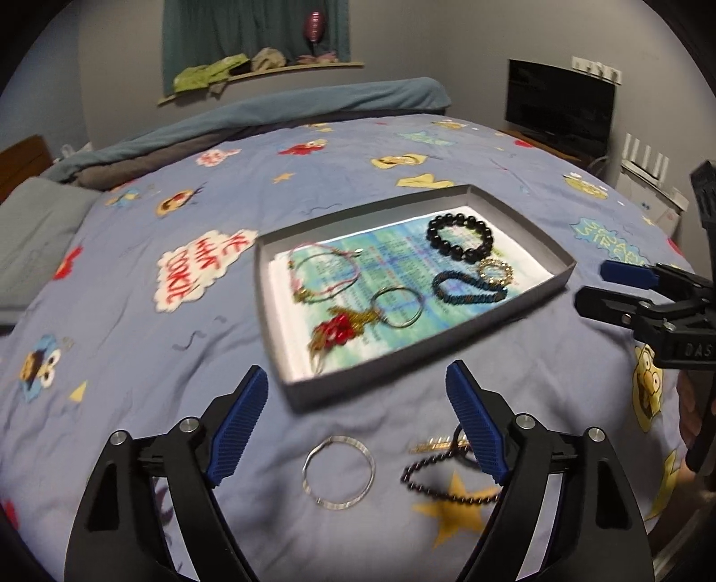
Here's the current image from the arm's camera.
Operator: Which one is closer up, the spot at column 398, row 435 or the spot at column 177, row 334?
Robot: spot at column 398, row 435
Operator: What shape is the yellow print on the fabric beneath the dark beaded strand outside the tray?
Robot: It is a star.
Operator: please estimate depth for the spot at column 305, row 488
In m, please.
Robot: 0.143
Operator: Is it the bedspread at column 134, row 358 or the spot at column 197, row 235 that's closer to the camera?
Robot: bedspread at column 134, row 358
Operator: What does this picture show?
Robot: A bed with a cartoon-print cover holds a shallow grey tray of bracelets and other jewellery, with more pieces lying in front of it and black and blue gripper jaws at the edges of the view.
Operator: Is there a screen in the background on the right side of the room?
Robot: Yes, a black flat screen is there.
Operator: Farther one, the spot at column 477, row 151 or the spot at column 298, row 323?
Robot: spot at column 477, row 151
